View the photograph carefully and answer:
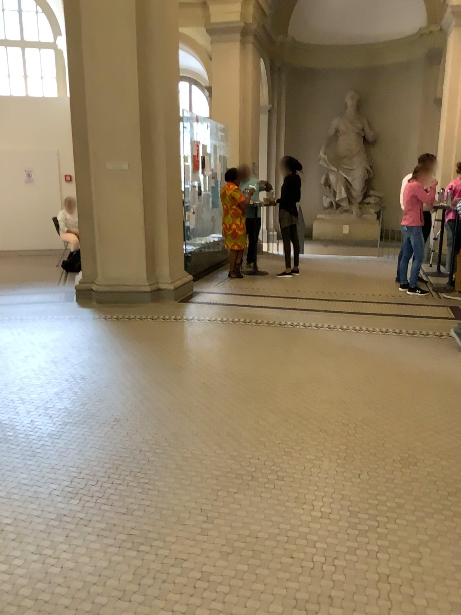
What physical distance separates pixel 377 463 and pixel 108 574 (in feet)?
4.63

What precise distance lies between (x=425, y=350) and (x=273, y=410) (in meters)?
1.80

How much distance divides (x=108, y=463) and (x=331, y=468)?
3.70ft

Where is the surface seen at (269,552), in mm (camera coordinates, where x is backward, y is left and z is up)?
(-1978, -145, -954)

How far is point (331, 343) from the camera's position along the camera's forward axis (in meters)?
4.52

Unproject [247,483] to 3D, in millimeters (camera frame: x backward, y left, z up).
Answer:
(-2438, -76, -844)

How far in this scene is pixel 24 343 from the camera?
4.53 m

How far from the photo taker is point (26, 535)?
2.08m

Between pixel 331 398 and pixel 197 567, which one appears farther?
pixel 331 398

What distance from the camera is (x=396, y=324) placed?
4.91 m

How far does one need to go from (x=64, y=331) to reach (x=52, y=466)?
2451 mm

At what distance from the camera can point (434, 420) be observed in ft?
10.1

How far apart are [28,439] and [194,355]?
1.64 m

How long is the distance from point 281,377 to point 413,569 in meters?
1.95

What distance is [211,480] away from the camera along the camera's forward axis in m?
2.45

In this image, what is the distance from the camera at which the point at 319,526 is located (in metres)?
2.13

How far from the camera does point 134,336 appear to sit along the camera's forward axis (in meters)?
4.74

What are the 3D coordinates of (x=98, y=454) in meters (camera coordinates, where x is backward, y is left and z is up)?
(-2.69, 0.70, -0.78)

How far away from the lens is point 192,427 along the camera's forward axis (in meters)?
2.99
